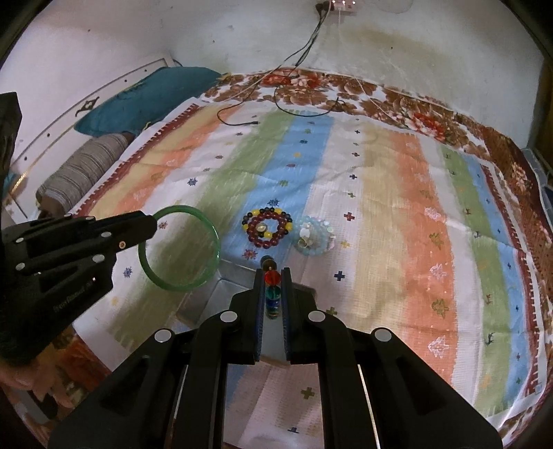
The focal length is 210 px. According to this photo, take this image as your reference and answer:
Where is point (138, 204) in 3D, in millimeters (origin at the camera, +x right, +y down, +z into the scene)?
(-305, -48, 401)

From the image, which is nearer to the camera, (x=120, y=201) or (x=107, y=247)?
(x=107, y=247)

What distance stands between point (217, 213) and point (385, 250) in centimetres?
30.2

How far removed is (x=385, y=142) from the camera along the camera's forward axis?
1.719 feet

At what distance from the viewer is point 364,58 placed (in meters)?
0.64

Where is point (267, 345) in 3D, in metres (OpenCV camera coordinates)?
(-0.011, 0.149, 0.235)

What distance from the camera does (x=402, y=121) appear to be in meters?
0.61

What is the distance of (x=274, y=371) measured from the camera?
8.47 inches

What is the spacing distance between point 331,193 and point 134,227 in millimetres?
348

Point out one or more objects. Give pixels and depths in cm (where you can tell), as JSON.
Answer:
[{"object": "grey metal tray", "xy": [228, 287], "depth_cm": 28.8}, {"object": "pale blue shell-trimmed bracelet", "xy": [313, 239]}, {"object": "coarse-woven striped cloth", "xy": [397, 207], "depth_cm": 37.1}]

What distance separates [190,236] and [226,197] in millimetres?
105

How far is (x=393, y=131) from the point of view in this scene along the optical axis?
0.57 m

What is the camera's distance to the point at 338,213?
0.36m

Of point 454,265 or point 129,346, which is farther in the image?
point 454,265

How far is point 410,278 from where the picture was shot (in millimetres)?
285

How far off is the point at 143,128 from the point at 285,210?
0.64 meters

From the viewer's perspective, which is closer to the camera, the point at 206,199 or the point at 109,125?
the point at 206,199

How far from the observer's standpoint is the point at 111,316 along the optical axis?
24.1cm
